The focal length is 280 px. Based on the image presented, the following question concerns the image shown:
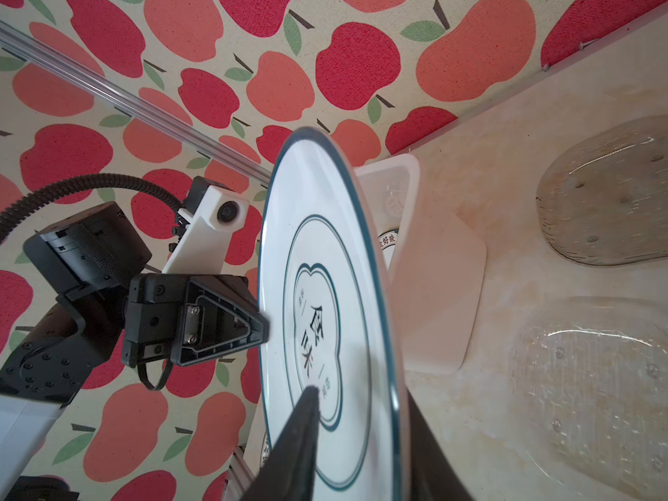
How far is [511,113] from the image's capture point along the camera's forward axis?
41.7 centimetres

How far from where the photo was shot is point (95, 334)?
26.6 centimetres

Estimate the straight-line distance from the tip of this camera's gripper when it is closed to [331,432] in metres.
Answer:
0.032

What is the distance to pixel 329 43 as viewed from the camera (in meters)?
0.490

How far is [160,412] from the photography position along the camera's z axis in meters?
0.728

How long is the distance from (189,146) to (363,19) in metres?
0.614

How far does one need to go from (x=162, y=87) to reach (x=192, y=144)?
0.158 metres

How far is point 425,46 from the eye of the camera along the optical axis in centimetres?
44.9

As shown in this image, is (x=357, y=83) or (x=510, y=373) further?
(x=357, y=83)

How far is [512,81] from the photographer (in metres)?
0.456

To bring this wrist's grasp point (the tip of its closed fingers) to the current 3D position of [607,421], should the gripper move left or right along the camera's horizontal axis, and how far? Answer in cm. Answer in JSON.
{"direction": "right", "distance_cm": 23.1}

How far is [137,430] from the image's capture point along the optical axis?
2.300 feet

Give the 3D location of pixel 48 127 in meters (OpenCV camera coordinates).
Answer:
(-0.647, -0.261, 0.672)

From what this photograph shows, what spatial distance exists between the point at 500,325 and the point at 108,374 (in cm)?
81.9

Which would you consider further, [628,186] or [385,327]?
[628,186]

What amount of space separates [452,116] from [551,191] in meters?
0.292

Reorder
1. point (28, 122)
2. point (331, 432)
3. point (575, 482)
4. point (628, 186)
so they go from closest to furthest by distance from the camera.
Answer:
1. point (331, 432)
2. point (575, 482)
3. point (628, 186)
4. point (28, 122)

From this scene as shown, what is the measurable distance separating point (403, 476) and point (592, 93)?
1.538ft

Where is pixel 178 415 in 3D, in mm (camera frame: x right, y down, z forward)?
(-391, 390, 748)

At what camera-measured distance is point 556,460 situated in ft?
0.831

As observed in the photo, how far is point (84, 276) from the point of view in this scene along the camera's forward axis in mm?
249

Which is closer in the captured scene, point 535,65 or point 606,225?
point 606,225

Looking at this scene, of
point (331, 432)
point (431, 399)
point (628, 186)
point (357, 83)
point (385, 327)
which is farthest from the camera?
point (357, 83)

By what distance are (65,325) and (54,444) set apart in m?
0.591

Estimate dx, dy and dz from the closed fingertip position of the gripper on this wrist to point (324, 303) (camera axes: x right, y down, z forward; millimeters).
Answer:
(-10, -26, 30)

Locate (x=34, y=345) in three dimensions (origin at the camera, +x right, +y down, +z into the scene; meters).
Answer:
(-0.254, 0.075, 0.257)

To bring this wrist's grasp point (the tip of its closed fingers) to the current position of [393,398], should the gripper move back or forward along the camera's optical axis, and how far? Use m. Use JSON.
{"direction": "back", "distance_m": 0.030}
